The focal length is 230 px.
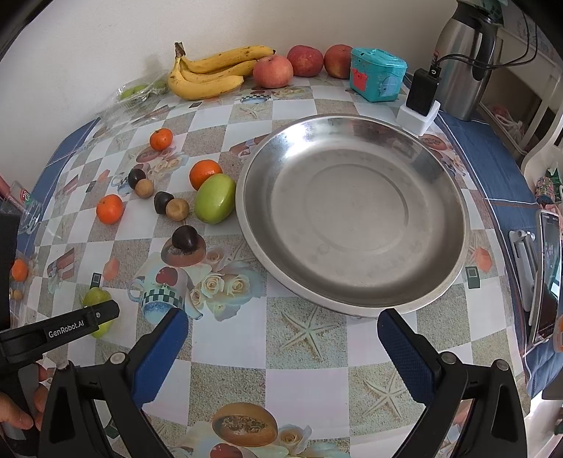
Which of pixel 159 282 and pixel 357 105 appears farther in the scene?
pixel 357 105

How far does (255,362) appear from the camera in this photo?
0.155 meters

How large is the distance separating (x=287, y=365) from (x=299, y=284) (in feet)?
0.221

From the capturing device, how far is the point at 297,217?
8.51 inches

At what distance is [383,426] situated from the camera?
11.5 cm

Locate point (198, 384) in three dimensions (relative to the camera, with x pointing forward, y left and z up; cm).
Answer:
(14.6, 7.0, -12.8)

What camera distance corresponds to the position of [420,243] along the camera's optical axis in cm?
19.2

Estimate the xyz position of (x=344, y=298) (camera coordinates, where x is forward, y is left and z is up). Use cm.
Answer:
(16.0, -4.8, -5.2)

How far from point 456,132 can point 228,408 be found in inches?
19.52

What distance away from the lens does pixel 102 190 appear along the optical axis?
0.275 m

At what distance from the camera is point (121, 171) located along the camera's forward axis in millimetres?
289

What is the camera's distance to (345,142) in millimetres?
256

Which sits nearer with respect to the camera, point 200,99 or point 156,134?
point 156,134

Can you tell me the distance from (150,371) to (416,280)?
202mm

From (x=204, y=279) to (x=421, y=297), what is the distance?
7.18 inches

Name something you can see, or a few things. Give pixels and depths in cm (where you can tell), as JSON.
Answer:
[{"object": "plastic bag", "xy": [135, 92]}, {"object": "stand", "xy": [524, 268]}, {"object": "teal toy box", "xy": [377, 74], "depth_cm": 26.7}, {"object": "steel flask", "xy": [460, 84]}, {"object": "empty steel plate", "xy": [352, 217], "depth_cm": 21.2}, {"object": "charger", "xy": [422, 92], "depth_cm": 22.7}]

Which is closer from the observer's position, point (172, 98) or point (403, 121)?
point (403, 121)

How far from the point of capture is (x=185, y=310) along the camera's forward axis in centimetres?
17.9
